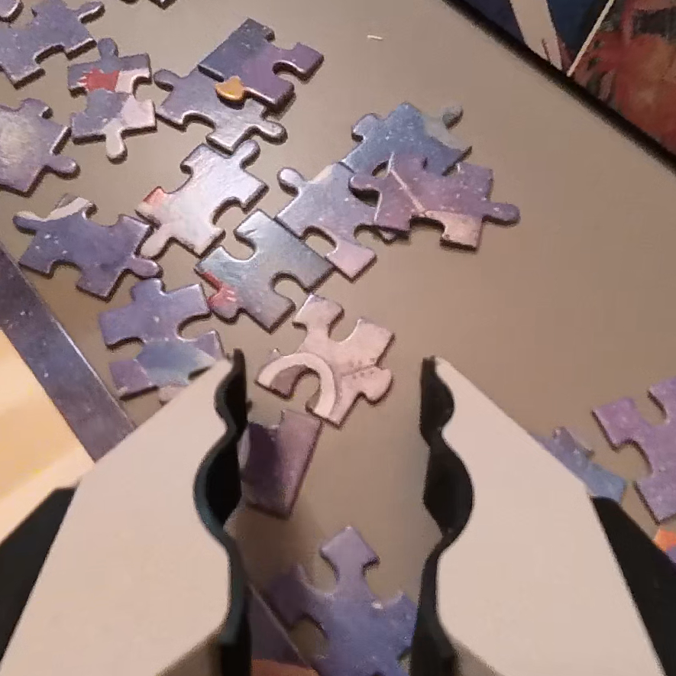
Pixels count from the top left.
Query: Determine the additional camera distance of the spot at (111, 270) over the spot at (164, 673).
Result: 122 mm.
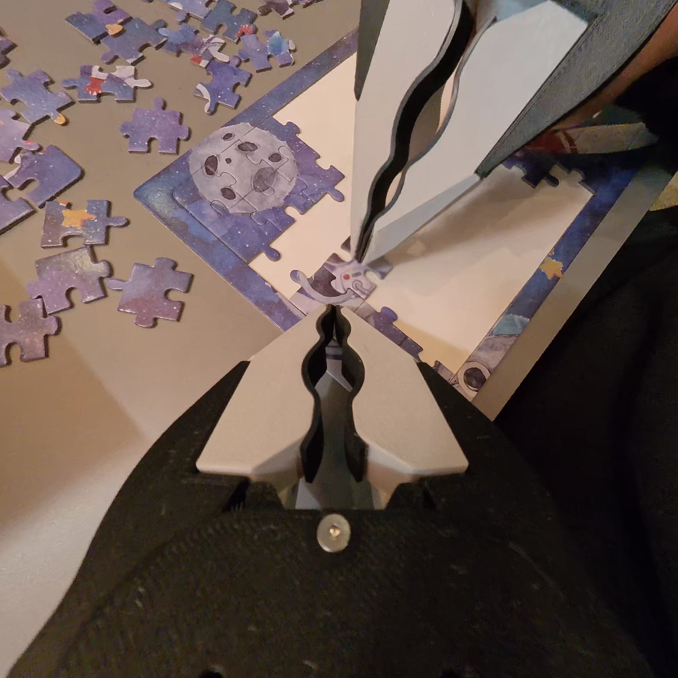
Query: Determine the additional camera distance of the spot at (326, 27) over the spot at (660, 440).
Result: 87 mm.
